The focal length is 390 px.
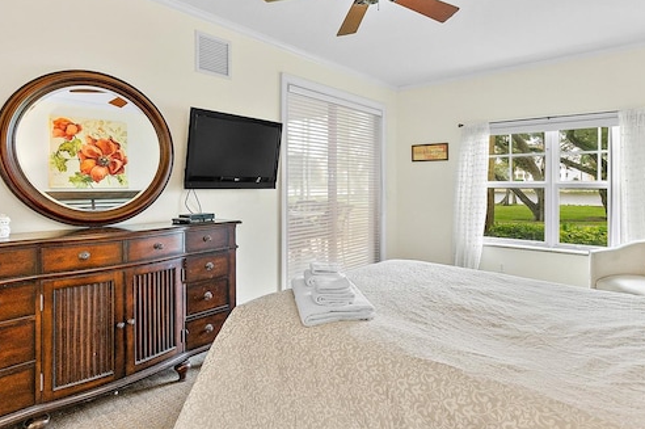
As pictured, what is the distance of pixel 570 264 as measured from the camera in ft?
13.1

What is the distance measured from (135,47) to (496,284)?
292 centimetres

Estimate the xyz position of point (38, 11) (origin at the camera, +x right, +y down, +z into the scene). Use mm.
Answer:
(-1697, -1225, 2416)

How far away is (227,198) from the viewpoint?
135 inches

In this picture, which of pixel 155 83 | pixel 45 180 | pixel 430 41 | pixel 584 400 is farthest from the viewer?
pixel 430 41

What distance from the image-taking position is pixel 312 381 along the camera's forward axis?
1488 mm

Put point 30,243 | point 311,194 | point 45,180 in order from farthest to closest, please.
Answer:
point 311,194 > point 45,180 > point 30,243

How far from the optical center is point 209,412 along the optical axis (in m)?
1.78

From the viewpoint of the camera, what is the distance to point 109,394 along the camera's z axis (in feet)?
8.41

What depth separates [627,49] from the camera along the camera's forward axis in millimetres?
3536

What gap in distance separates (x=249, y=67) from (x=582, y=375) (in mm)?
3297

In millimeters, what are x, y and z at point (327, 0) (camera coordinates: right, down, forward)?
(38, -1578, 2822)

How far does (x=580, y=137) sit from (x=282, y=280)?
11.3 feet

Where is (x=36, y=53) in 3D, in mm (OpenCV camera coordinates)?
(-1707, -970, 2421)

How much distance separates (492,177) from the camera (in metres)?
4.62

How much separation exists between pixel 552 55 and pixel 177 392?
450 cm

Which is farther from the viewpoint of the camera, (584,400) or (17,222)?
(17,222)

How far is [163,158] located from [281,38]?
1.60m

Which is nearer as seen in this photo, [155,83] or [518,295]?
[518,295]

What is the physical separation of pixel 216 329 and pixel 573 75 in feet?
13.7

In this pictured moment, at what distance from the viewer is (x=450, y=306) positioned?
1976mm

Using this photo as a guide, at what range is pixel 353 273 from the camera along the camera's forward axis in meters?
2.61

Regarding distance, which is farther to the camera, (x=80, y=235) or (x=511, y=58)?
(x=511, y=58)
